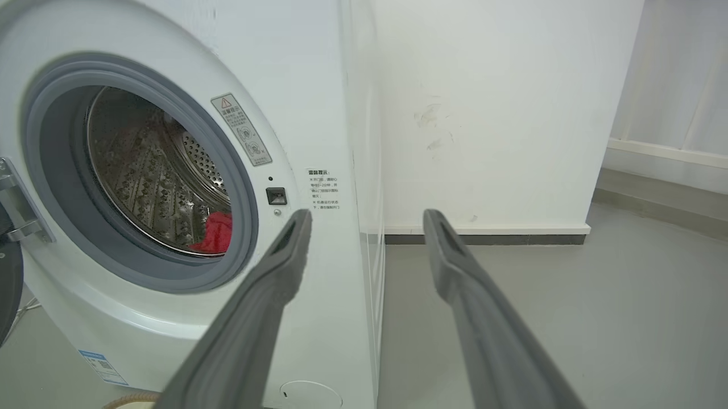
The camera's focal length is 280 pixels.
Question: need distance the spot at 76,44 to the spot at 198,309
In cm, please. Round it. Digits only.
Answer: 40

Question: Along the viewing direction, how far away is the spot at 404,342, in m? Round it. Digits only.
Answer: 0.70

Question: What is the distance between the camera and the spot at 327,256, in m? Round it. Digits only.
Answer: 0.35

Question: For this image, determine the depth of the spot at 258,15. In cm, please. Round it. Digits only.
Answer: 24

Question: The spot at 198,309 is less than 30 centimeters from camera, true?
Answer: no

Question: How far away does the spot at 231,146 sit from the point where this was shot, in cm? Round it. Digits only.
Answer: 32

